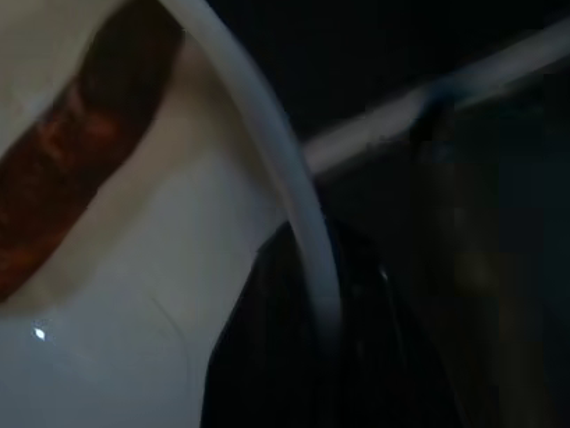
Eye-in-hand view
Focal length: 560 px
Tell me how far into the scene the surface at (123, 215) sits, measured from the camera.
Relative to the camera, the surface at (123, 215) sits at a depth of 13.7 centimeters.
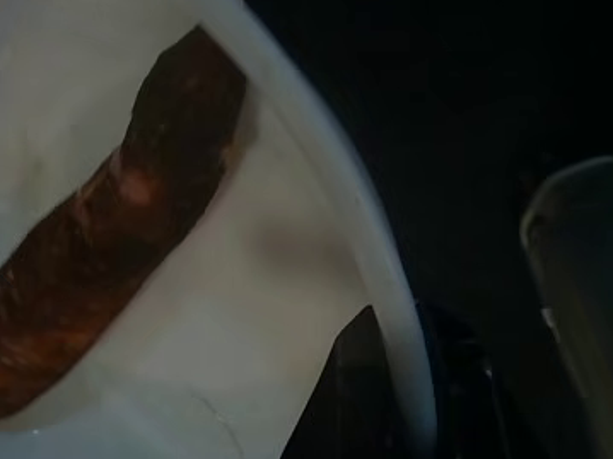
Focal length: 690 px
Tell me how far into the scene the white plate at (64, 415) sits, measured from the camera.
Relative to the camera, the white plate at (64, 415) sits at a depth of 15.8 centimeters.
